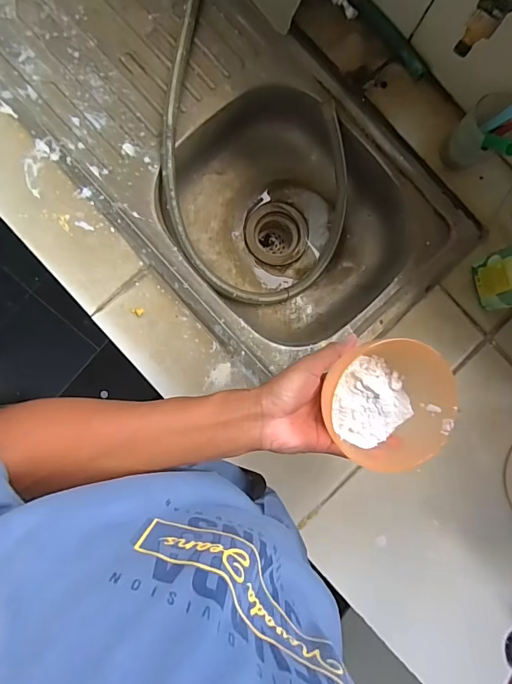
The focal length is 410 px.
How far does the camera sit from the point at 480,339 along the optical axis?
1.967 feet

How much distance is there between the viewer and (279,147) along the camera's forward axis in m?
0.689

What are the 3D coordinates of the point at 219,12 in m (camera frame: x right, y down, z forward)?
(-0.054, -0.486, 0.582)

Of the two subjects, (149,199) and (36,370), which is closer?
(149,199)

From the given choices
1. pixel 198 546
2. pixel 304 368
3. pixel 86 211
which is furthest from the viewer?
pixel 86 211

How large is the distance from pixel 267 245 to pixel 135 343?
1.101ft

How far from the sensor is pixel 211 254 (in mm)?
680

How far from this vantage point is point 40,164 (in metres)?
0.547

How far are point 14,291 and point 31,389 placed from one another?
0.331 meters

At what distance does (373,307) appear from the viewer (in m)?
0.594

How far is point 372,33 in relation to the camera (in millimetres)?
589

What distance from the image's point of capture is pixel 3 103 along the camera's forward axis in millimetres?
543

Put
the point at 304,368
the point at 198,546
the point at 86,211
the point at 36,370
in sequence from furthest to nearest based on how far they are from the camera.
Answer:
the point at 36,370
the point at 86,211
the point at 304,368
the point at 198,546

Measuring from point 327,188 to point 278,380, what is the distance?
47.6cm

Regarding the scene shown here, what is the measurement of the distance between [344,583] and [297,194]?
603 mm

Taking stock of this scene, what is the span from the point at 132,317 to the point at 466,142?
50.7cm

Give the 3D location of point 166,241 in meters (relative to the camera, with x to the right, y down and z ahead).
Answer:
(-0.126, -0.142, 0.565)

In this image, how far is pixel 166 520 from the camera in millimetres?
300

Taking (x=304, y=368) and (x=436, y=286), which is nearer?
(x=304, y=368)

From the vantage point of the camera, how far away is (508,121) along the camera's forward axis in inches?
20.30

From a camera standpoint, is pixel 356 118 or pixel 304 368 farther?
pixel 356 118

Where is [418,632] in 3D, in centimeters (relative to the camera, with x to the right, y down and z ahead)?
(21.6, 38.6, 56.3)

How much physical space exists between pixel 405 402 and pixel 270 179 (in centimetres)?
46.7
